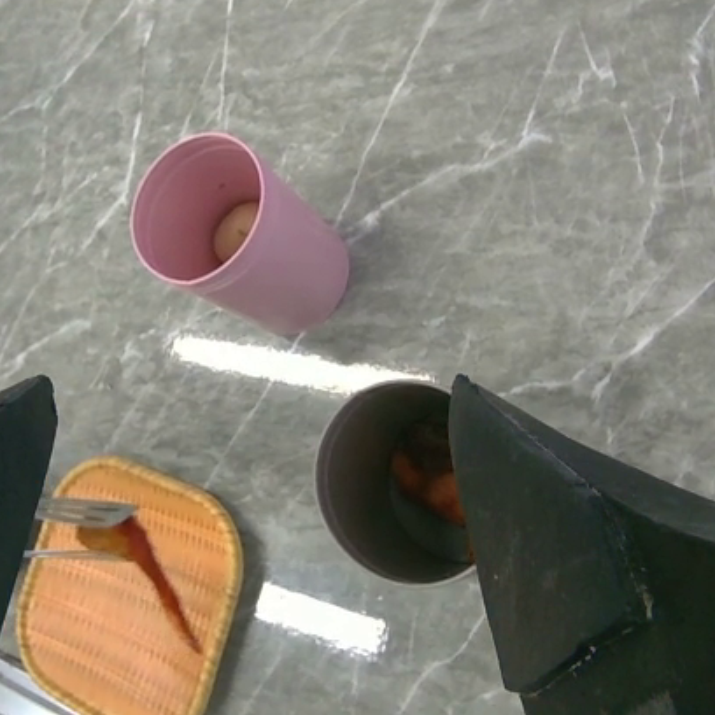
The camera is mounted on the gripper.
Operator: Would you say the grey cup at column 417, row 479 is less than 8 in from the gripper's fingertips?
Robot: No
